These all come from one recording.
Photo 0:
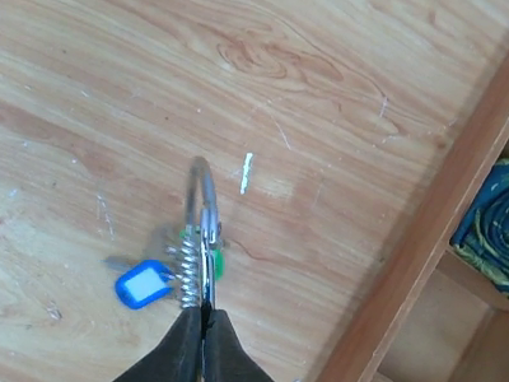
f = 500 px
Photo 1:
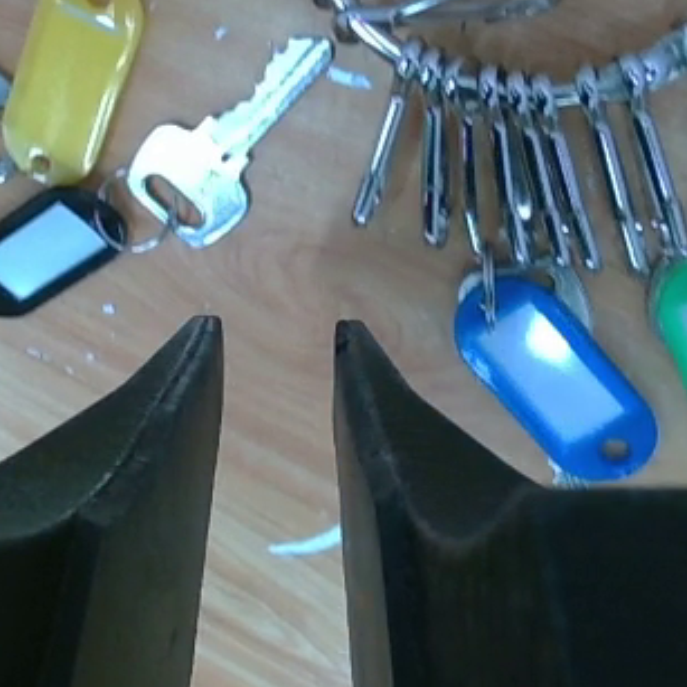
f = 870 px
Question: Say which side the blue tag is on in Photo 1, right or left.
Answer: Right.

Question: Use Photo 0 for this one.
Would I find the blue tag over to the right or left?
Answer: Left.

